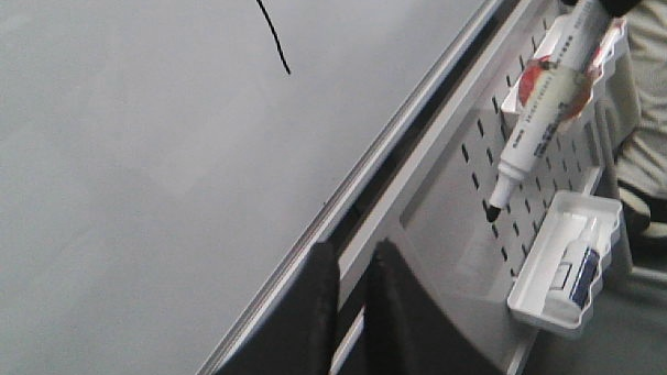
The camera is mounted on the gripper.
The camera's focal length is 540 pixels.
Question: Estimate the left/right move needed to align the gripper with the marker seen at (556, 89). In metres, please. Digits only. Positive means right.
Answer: 0.079

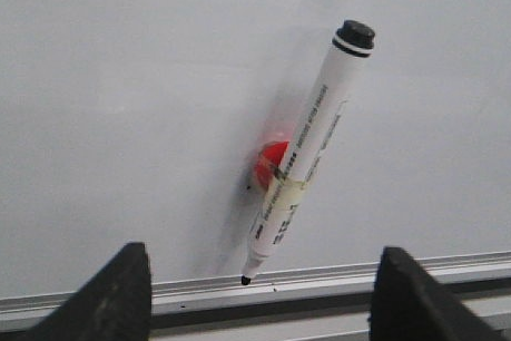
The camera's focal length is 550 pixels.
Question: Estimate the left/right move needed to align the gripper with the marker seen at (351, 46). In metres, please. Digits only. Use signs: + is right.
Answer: 0.033

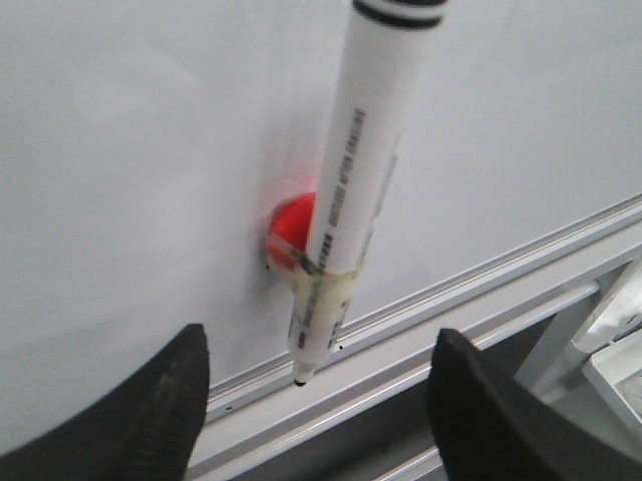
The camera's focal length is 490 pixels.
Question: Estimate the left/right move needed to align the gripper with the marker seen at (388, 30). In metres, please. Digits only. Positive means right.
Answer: 0.011

